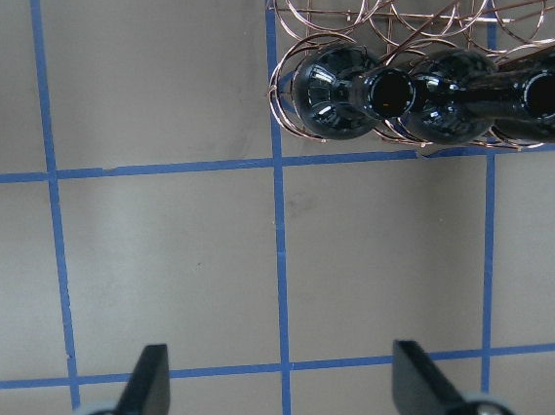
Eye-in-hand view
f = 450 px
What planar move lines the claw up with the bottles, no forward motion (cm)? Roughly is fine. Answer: Right: 5 cm / up: 11 cm.
